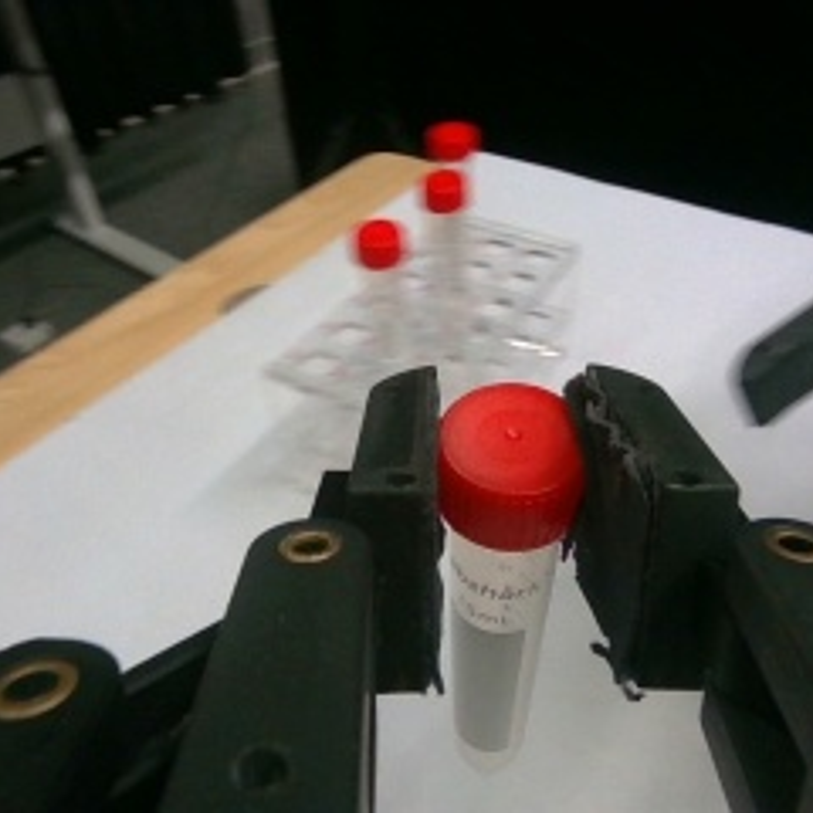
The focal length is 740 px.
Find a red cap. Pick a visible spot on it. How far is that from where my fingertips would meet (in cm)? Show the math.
Where the fingertips would meet: at (502, 456), depth ≈ 11.4 cm
Red cap: at (513, 469), depth ≈ 8.7 cm
Ahead = object depth − fingertip depth = 8.7 − 11.4 = -2.7 cm
Right of the fingertips ≈ -0.1 cm
Down from the fingertips ≈ 0.0 cm
Distance = √(ahead² + right² + down²) = √((-2.7)² + (-0.1)² + 0.0²) = 2.7 cm
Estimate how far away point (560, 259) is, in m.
0.37
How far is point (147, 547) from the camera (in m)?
0.33
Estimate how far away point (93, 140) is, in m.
2.14
